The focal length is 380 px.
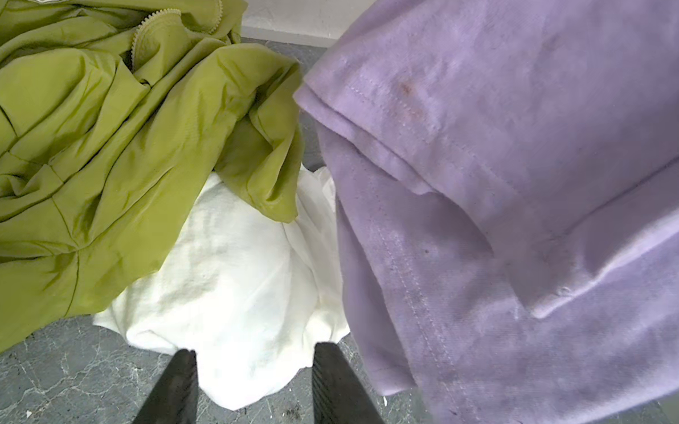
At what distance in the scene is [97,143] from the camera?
202 millimetres

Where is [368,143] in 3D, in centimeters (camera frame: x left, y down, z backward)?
(-1.1, -3.0, -17.8)

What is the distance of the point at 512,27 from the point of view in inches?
6.25

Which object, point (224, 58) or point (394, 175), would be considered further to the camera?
point (224, 58)

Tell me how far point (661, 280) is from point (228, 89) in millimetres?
231

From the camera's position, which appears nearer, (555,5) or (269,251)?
(555,5)

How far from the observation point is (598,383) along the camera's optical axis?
172 mm

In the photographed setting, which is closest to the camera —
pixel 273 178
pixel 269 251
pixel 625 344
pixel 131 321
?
pixel 625 344

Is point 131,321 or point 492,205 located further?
point 131,321

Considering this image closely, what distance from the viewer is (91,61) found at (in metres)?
0.193

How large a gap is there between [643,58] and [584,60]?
0.015 metres

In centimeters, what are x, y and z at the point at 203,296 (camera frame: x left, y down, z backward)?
(9.3, 5.3, -25.4)

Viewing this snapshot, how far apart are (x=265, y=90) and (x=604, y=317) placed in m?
0.224

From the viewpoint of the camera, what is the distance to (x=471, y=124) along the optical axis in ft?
0.547

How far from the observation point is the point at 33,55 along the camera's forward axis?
179 mm

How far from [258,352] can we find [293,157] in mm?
137

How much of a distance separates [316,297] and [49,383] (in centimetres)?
20.0

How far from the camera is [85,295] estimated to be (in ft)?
0.714

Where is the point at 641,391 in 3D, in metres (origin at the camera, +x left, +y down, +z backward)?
(-0.102, 0.057, -0.170)

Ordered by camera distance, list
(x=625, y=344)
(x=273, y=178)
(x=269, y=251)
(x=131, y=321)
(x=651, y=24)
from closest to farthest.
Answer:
(x=651, y=24), (x=625, y=344), (x=131, y=321), (x=273, y=178), (x=269, y=251)

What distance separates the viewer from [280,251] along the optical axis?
0.314 m

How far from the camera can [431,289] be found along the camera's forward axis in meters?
0.181

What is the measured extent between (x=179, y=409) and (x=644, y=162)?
165 millimetres
